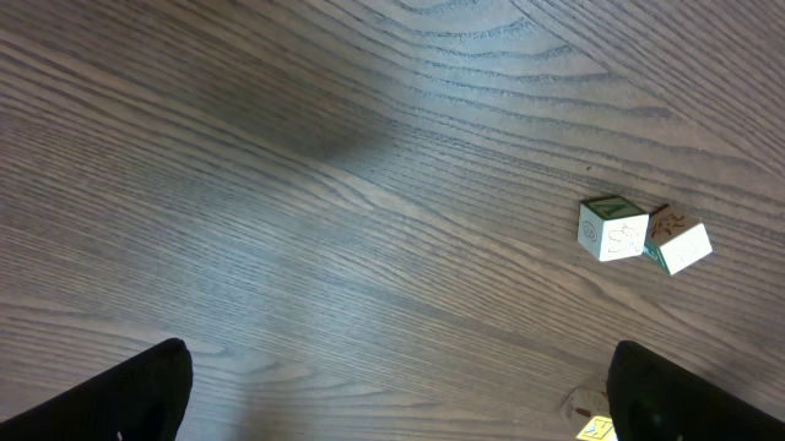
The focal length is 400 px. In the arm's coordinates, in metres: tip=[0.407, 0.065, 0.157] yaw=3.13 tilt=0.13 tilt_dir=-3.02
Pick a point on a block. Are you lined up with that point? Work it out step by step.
Block: pixel (615, 221)
Going straight down, the gripper lands at: (360, 163)
Offset right in the image ≈ 0.154 m
Offset up in the image ≈ -0.032 m
Image right, in the arm's axes = (cos(yaw), sin(yaw)) = (cos(3.13), sin(3.13)) = (-1.000, 0.012)
Image up, in the arm's axes = (-sin(yaw), cos(yaw)) = (-0.012, -1.000)
Move = offset right × image right + offset up × image up = 0.154 × (-1.000, 0.012) + (-0.032) × (-0.012, -1.000) = (-0.154, 0.034) m
Target = tip + move = (0.407, 0.065) + (-0.154, 0.034) = (0.253, 0.099) m
Length of the move = √((-0.154)² + 0.034²) = 0.158 m
Lined up (within 0.02 m)? 0.158 ≥ 0.02, so no
